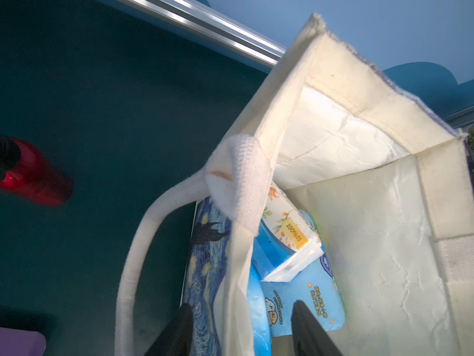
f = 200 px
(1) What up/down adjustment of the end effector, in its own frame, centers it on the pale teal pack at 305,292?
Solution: It's 11.9 centimetres down.
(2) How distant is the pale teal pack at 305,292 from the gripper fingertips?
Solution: That's about 17.1 centimetres.
